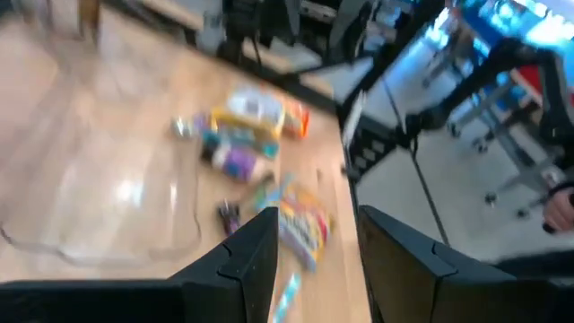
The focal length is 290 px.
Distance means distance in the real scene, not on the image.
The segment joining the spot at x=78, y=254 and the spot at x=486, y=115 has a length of 4.603 metres.
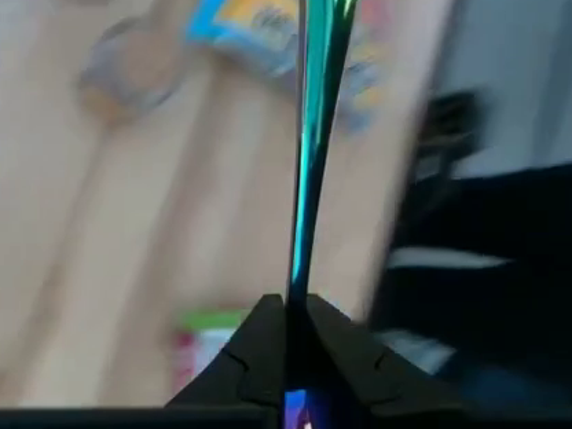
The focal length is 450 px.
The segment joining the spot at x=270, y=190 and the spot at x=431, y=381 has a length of 0.244 metres.
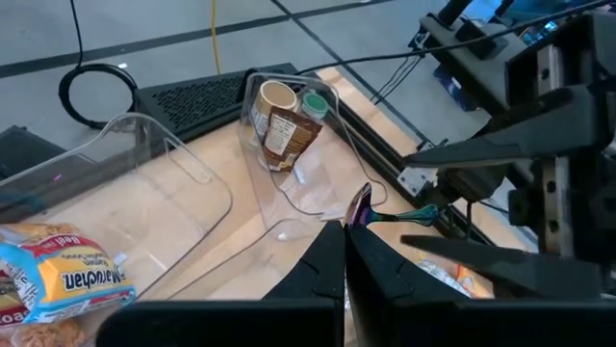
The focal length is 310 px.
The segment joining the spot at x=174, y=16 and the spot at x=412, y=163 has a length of 2.253 metres.
